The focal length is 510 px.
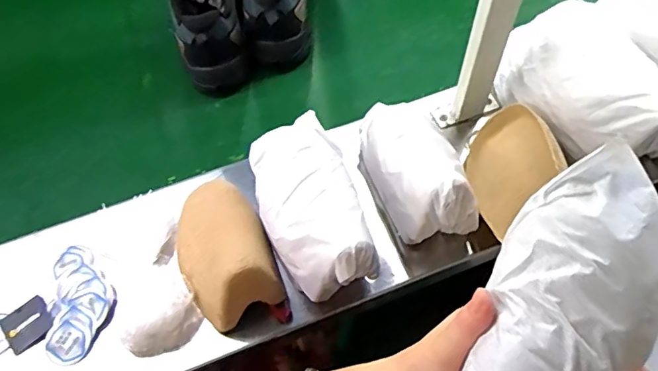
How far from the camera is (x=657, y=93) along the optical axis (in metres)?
0.52

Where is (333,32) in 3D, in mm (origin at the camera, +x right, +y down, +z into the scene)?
(8, -243, 814)

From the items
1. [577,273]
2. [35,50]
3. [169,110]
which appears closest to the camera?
[577,273]

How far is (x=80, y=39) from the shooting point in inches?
33.69

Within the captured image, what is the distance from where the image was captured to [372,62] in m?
0.79

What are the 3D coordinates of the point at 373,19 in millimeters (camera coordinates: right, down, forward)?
(71, -266, 820)

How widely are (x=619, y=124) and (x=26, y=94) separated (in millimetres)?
805

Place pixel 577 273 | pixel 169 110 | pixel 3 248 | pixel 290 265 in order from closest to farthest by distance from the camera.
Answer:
pixel 577 273 → pixel 290 265 → pixel 3 248 → pixel 169 110

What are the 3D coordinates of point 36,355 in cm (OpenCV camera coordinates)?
(-31.5, 18.3, 55.1)

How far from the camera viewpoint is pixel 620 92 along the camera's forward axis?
0.54 m

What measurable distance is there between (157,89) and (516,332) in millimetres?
638

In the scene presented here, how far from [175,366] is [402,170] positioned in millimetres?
319

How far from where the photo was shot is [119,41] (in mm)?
848

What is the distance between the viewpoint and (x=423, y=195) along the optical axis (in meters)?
0.52

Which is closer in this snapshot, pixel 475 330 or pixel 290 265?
pixel 475 330

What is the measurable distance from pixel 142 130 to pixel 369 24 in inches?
15.23

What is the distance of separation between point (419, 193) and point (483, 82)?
19.8cm

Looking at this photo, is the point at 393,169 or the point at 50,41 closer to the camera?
the point at 393,169

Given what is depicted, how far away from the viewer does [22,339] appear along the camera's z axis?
0.56m

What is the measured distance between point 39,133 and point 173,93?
19.4cm

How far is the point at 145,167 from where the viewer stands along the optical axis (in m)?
0.69

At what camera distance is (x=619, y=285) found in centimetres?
30.5
